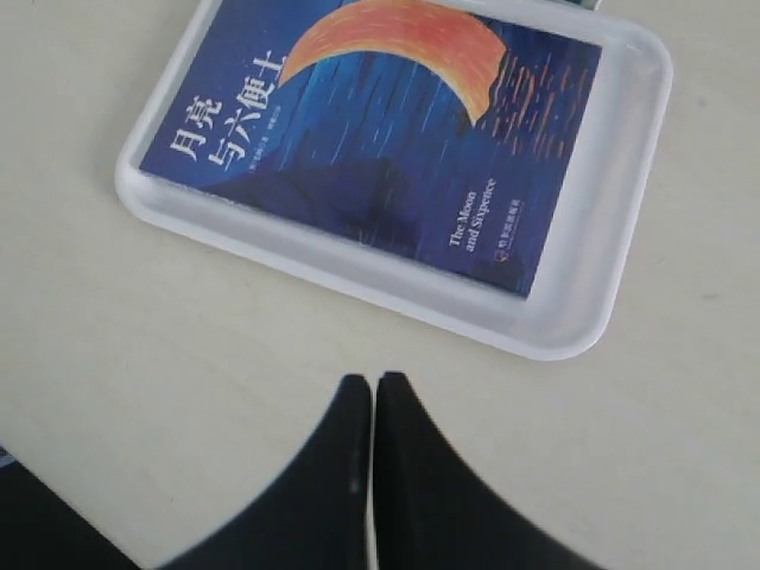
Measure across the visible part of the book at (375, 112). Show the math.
Real span ≈ 21.5 cm
Opposite edges: (195, 55), (566, 173)
Span in pixels = √((566 - 195)² + (173 - 55)²) = 389 px
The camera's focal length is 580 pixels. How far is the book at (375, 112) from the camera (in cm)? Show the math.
Depth = focal length × real span / span in pixels = 580 × 21.5 / 389 = 32.1 cm
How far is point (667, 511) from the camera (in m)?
0.257
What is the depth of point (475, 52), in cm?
32.2
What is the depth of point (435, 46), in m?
0.324
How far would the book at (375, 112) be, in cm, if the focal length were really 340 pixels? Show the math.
Depth = focal length × real span / span in pixels = 340 × 21.5 / 389 = 18.8 cm
